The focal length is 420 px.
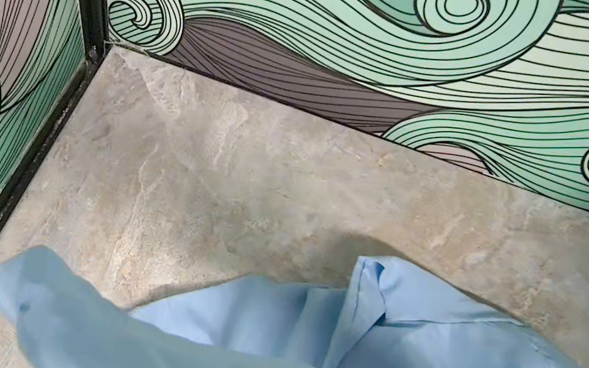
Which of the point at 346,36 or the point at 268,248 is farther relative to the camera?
the point at 346,36

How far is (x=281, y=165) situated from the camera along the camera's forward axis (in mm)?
574

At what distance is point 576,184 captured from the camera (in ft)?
2.309

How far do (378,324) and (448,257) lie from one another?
16.6cm

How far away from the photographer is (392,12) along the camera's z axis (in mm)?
544

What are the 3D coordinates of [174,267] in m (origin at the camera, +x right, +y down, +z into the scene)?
(-0.134, 0.089, 0.456)

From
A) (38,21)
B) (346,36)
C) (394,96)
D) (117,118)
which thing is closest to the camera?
(38,21)

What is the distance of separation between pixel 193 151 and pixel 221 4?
185mm

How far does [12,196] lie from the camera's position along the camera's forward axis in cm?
47.0

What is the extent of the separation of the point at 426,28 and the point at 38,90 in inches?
19.07

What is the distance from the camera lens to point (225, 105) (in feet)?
1.954

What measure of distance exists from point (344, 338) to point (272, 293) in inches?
3.29

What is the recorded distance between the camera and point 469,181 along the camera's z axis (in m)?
0.662

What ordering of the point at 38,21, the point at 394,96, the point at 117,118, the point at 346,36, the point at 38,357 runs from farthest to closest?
the point at 394,96
the point at 346,36
the point at 117,118
the point at 38,21
the point at 38,357

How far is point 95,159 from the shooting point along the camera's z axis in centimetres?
48.5

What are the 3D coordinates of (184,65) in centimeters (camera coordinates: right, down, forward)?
(-17.0, -17.1, 63.6)

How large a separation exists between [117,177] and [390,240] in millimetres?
346

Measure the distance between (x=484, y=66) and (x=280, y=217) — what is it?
29.2 centimetres

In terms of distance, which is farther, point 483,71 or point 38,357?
point 483,71

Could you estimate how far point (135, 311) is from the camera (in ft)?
1.359

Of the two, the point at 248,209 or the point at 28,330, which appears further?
the point at 248,209

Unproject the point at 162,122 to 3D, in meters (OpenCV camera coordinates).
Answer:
(-0.178, -0.077, 0.545)

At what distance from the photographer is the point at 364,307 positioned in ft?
1.502
